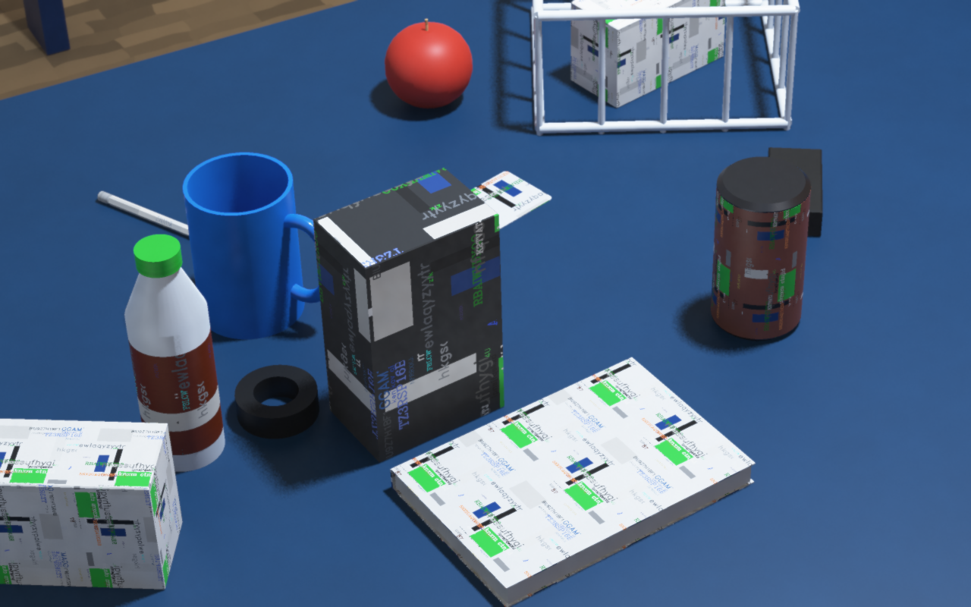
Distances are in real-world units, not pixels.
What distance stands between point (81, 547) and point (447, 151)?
1.778 ft

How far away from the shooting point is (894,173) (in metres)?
1.781

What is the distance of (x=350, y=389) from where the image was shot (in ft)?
4.993

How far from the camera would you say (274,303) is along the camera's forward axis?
5.326 feet

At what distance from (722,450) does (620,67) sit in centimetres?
45.4

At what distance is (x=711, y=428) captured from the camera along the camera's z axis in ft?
4.980

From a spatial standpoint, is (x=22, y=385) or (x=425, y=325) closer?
(x=425, y=325)

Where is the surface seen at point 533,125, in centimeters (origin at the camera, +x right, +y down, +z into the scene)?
(4.0, -14.7, 184.9)

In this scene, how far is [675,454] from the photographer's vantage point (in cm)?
149.8

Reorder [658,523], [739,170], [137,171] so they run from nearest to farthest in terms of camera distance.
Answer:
[658,523]
[739,170]
[137,171]

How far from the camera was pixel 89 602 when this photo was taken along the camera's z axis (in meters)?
1.428

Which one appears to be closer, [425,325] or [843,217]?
[425,325]

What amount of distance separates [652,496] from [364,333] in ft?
0.712

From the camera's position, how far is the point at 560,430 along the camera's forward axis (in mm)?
1520

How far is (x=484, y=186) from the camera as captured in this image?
1780 mm

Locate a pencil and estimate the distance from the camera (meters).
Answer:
(143,212), 1.754 meters

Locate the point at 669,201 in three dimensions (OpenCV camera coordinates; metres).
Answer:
(0.145, -0.080, 1.759)

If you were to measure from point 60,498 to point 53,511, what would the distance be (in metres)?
0.013
